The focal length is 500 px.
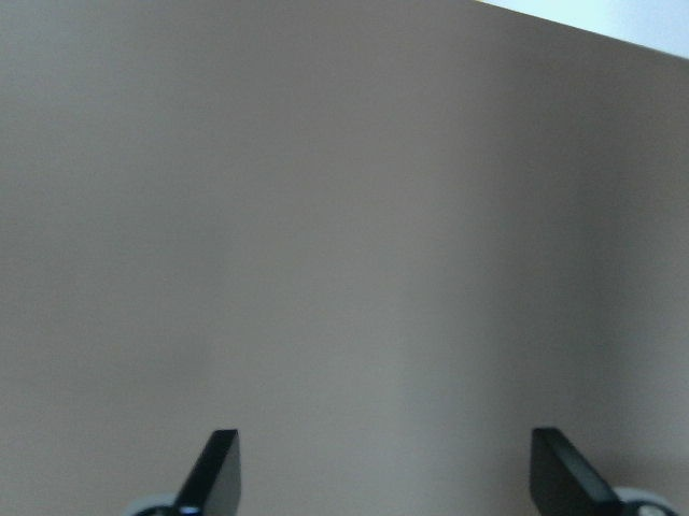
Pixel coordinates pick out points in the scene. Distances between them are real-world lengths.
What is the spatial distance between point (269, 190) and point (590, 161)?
0.926 feet

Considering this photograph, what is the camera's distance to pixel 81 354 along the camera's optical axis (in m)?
0.261

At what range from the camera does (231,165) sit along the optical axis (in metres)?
0.328

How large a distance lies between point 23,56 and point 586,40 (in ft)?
1.508

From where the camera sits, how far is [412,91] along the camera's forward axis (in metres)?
0.378

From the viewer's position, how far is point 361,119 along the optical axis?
36.2 centimetres

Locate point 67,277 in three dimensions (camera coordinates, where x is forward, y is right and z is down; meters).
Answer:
(0.277, -0.155, 0.012)

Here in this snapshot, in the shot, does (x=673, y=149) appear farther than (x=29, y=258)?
Yes

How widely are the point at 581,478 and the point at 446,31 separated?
1.227ft

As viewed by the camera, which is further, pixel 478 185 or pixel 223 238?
pixel 478 185

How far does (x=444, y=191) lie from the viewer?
36.2 cm

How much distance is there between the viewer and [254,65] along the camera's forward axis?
1.156 ft

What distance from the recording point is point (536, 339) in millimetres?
360

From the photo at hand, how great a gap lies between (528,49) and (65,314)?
0.404 metres

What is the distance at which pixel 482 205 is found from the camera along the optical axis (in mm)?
372

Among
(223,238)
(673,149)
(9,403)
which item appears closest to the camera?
(9,403)

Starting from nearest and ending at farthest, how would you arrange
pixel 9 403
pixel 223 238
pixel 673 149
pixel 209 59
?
pixel 9 403 < pixel 223 238 < pixel 209 59 < pixel 673 149

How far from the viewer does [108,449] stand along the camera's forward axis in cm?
24.6

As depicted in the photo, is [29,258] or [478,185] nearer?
[29,258]

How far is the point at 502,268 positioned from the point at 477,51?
183mm

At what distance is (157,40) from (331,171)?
0.513ft

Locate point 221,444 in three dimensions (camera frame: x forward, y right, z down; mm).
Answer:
(127, -32, 48)

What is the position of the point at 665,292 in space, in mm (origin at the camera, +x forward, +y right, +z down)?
(421, 271, 31)
